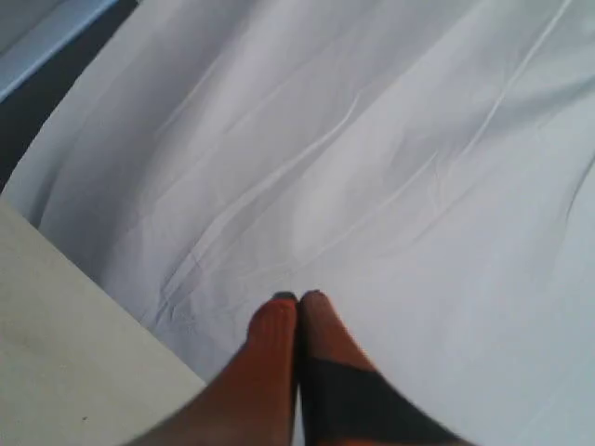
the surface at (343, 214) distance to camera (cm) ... 79.9
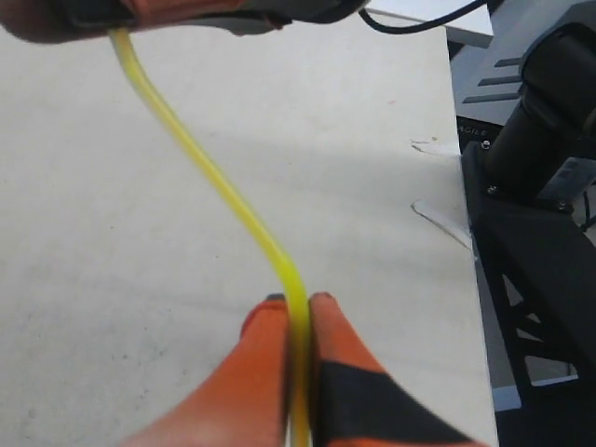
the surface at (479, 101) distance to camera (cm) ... 163.9
